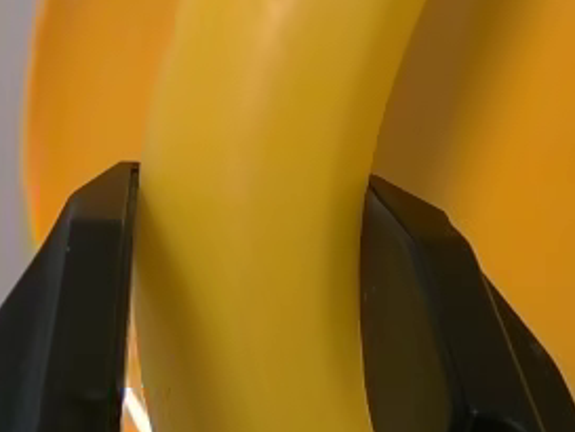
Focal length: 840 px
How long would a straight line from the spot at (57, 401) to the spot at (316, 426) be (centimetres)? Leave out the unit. 4.9
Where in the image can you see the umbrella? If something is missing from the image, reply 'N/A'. N/A
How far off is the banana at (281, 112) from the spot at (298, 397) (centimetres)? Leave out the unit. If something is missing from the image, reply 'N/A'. 4.0
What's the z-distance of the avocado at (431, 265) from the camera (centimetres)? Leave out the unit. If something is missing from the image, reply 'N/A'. N/A
